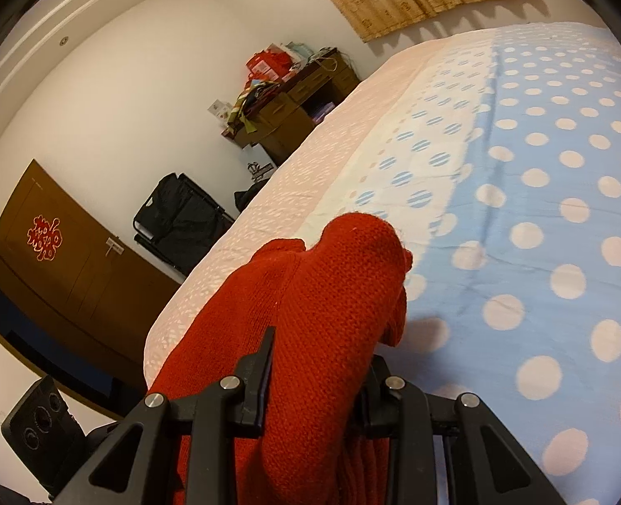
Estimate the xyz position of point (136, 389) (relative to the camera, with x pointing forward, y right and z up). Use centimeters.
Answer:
(155.9, -148.7, -114.0)

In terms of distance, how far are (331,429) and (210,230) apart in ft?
6.171

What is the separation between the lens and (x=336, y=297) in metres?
0.078

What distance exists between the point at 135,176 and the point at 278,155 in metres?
1.112

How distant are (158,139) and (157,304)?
4.162ft

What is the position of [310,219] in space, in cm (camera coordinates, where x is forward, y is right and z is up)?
(39.0, 0.0, 5.0)

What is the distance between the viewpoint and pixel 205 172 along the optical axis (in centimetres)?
187.5

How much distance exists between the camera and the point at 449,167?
0.843ft

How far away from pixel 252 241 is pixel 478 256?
0.381 meters

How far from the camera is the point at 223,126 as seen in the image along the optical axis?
189.3cm

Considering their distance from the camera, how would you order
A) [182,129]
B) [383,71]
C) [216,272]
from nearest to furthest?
[216,272], [383,71], [182,129]

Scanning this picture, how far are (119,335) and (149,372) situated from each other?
4.973ft

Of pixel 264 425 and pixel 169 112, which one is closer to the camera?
pixel 264 425

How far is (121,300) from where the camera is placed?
144.6 centimetres

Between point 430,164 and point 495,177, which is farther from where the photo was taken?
point 430,164

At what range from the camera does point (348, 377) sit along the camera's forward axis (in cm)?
6.7

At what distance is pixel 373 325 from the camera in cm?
7.5

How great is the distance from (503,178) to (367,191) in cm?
18.5

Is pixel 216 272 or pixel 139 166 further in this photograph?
pixel 139 166

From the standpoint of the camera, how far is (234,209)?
2066 mm

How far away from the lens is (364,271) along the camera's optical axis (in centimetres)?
8.3

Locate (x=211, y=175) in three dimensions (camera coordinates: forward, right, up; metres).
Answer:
(1.914, -0.800, 0.634)

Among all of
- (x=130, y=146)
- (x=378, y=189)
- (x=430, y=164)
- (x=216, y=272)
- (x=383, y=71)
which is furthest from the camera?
(x=130, y=146)
